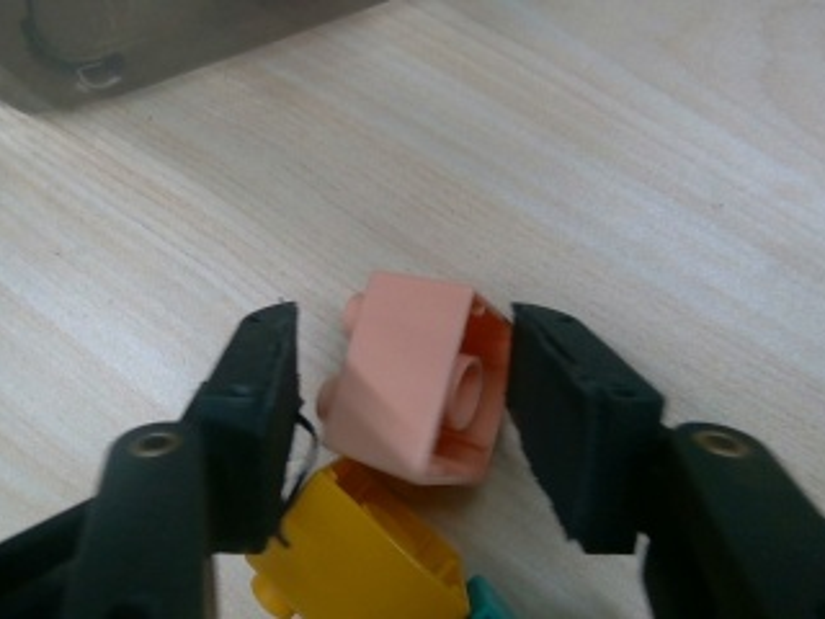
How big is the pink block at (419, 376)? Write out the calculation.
Physical size ≈ 3.0 cm
Edges: (389, 474), (450, 282)
Size in pixels = √((450 − 389)² + (474 − 282)²) = 201 px
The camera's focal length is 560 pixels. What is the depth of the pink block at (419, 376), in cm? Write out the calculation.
Distance from the camera = focal length × physical size / size in pixels = 560 × 3.0 / 201 = 8.4 cm
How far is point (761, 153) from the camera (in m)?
0.122
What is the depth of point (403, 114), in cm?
13.4
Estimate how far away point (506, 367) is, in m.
0.097
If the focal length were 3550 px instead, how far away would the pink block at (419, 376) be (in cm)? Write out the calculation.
Distance from the camera = focal length × physical size / size in pixels = 3550 × 3.0 / 201 = 53.0 cm
